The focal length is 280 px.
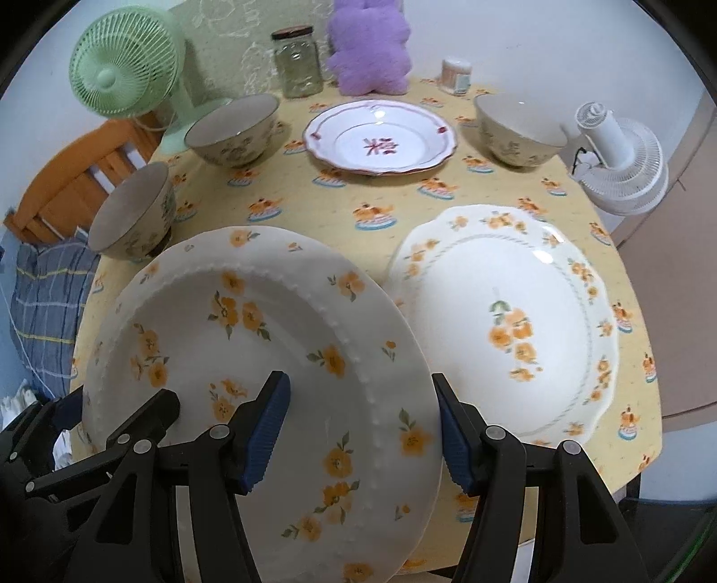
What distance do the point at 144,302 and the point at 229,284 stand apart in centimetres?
5.8

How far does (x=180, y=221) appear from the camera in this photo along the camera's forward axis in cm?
27.7

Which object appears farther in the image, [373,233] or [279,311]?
[373,233]

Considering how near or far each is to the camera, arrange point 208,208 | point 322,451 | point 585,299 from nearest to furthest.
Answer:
point 322,451, point 585,299, point 208,208

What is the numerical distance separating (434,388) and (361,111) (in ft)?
1.194

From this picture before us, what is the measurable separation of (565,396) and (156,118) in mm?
850

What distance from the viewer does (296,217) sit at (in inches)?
10.31

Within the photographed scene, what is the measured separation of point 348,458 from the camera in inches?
4.01

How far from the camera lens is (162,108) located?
1.260 ft

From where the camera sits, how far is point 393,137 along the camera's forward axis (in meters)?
0.304

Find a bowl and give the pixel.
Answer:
(520, 130)

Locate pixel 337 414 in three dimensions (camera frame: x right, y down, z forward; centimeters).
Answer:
(-0.8, 4.5, 11.1)

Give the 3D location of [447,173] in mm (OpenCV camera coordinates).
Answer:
(104, -154, 280)

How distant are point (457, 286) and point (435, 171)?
15.7 cm

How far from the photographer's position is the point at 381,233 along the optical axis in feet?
0.814

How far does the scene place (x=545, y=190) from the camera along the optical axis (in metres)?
0.272

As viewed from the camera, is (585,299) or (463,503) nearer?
(463,503)

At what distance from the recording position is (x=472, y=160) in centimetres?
29.1

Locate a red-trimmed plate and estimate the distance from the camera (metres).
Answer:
(381,139), 0.303 metres
